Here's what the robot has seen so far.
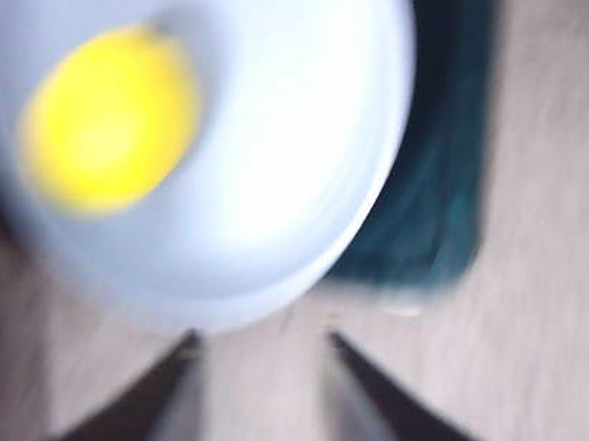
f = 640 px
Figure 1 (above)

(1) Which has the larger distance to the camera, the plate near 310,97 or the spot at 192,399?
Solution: the plate near 310,97
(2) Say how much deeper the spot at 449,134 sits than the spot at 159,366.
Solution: 12.0 centimetres
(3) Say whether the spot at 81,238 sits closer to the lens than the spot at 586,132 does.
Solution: no
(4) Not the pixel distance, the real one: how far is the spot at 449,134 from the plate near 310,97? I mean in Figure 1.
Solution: 5.3 centimetres
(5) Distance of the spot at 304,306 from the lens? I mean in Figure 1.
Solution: 27.1 centimetres
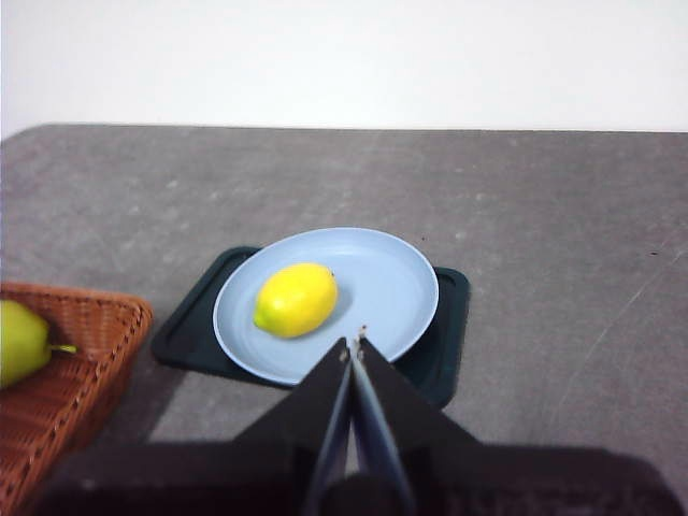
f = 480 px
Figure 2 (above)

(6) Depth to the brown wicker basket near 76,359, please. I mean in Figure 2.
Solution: 43.1 centimetres
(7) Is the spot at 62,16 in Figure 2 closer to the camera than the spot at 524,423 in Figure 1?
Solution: no
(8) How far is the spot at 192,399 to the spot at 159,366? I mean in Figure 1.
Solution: 0.8 centimetres
